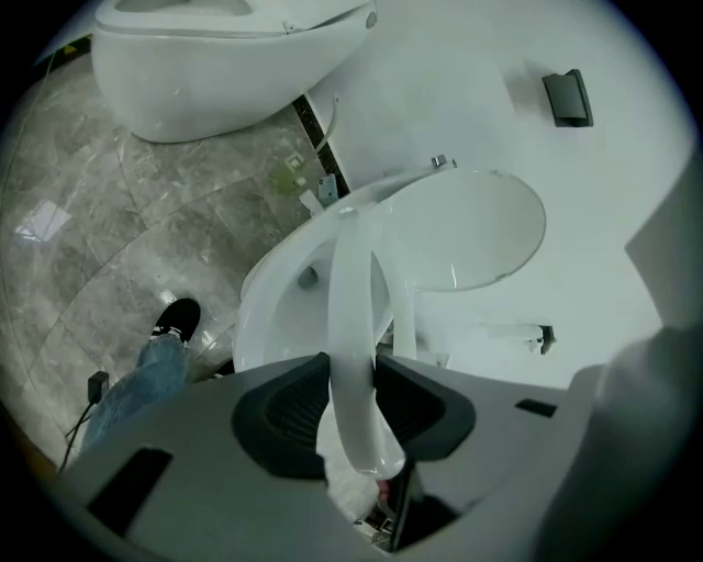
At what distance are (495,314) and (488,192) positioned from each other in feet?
2.607

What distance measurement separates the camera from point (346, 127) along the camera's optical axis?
0.596 meters

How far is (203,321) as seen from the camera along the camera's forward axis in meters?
0.413

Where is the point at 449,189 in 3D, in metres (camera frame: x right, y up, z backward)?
(0.237, 0.213, -0.330)

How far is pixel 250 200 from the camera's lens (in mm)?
519

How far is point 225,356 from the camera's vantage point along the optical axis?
17.93 inches

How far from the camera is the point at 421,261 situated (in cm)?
47.4

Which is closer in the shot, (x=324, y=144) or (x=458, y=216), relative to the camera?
(x=458, y=216)

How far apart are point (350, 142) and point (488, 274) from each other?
779 millimetres

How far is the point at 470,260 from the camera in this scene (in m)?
0.410

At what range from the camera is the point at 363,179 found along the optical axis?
735mm

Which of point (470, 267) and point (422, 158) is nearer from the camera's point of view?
point (470, 267)

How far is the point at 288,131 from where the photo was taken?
23.64 inches

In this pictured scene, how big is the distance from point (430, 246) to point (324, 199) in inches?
23.21

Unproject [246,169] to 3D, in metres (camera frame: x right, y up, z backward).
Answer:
(-0.387, 0.408, -0.491)

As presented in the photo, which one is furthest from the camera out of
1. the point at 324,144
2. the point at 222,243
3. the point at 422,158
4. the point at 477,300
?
the point at 477,300

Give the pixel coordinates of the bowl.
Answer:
[270, 295]

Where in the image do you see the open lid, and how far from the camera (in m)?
(471, 225), 0.360 m

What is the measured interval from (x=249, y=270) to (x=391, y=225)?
493 mm
